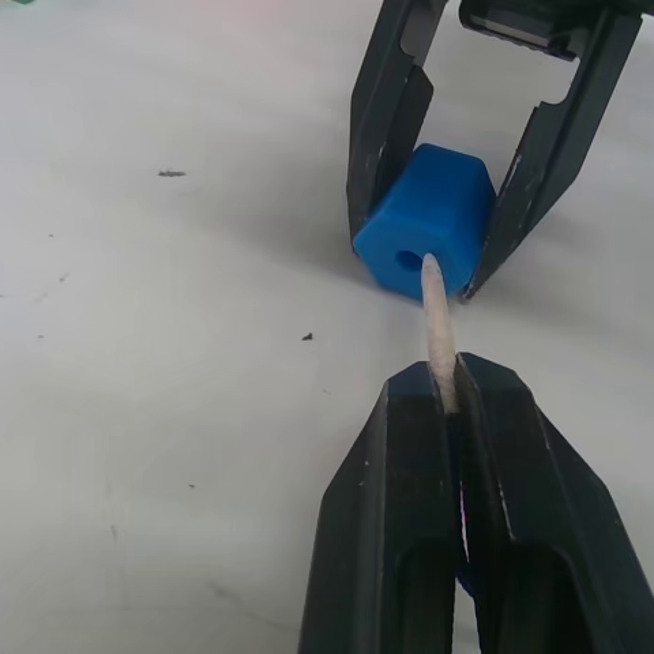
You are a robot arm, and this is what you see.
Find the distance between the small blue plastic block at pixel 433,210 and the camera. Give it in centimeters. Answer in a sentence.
The z-distance from the camera to the small blue plastic block at pixel 433,210 is 12.5 cm.

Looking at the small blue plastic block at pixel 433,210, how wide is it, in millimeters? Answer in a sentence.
Side to side, the width of the small blue plastic block at pixel 433,210 is about 27 mm.

